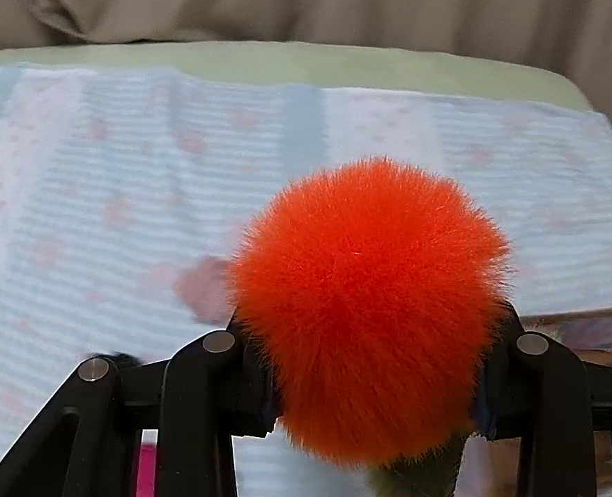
how much farther is the spot at pixel (24, 95) compared to the spot at pixel (81, 302)
Give it in cm.
18

Does the spot at pixel (381, 105) sit beyond the 90cm mark from the camera? True or false?
false

At what distance from the camera does the spot at pixel (517, 70) appear? Give it in cm.
76

How far off is the spot at pixel (212, 98) from whoever took this picture? Give it in cm.
62

